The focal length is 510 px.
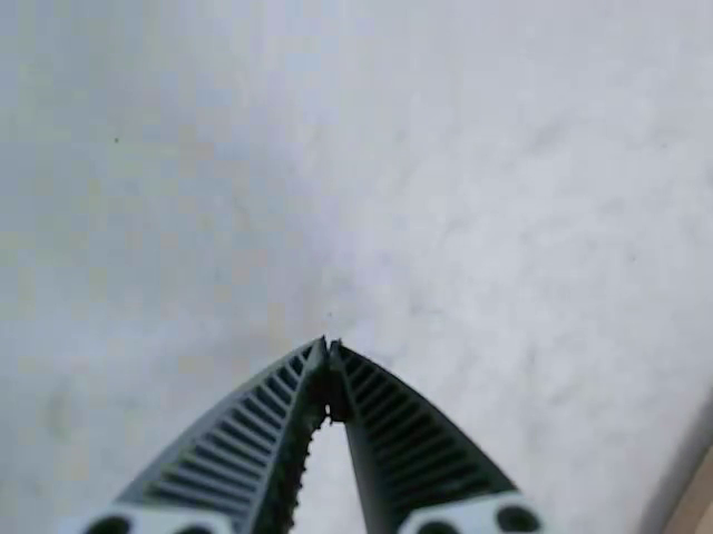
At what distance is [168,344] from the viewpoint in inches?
5.08

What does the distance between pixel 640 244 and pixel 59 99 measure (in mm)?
148

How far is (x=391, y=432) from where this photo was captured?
9.7 cm

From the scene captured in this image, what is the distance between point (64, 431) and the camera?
0.13m

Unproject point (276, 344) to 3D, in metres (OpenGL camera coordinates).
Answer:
(-0.018, -0.022, -0.130)

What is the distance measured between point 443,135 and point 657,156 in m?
0.06

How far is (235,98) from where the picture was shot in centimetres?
12.2

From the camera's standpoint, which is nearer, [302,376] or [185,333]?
[302,376]

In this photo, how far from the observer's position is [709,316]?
0.14 meters

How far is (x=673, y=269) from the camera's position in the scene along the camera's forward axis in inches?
5.22

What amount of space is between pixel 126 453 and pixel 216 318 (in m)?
0.04

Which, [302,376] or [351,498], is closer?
[302,376]

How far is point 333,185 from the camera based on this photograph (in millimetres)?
126

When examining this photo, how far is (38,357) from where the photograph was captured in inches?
5.05

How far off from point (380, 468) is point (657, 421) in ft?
0.30

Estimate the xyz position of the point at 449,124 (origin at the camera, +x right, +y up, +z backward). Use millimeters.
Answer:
(26, 34, -125)

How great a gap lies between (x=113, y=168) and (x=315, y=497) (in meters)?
0.10

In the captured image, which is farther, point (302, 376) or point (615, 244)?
point (615, 244)

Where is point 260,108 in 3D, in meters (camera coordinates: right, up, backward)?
(-0.021, 0.037, -0.123)

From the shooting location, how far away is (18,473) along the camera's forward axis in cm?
13.3

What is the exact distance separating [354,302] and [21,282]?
3.24 inches
